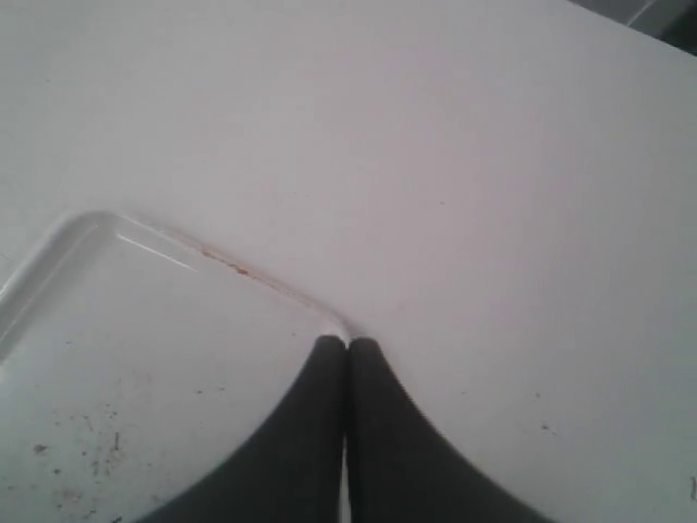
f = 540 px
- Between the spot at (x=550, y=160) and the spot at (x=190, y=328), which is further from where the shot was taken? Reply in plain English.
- The spot at (x=550, y=160) lies farther out.
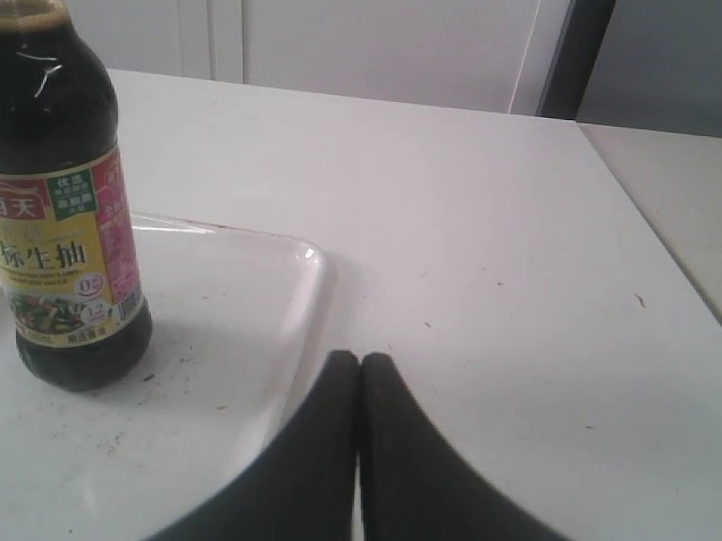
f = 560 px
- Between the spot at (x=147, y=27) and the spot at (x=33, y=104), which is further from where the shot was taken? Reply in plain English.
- The spot at (x=147, y=27) lies farther out.
